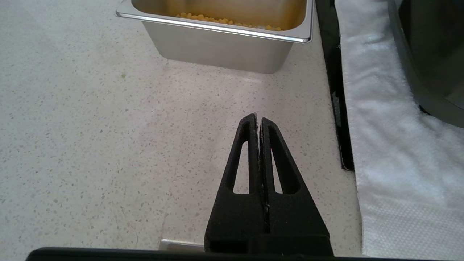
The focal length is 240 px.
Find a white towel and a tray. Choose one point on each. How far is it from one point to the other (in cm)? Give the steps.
White towel: at (392, 145), depth ≈ 27.4 cm
Tray: at (225, 47), depth ≈ 28.5 cm
Gap in the image plane ≈ 22.8 cm
Depth gap = 28.5 − 27.4 = 1.1 cm
Distance = √(gap in the image plane² + depth gap²) = √(22.8² + 1.1²) = 22.8 cm
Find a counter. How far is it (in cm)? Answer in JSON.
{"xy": [90, 145], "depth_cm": 28.4}
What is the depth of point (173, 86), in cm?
31.8
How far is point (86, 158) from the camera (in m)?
0.278
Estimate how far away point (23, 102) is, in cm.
31.1
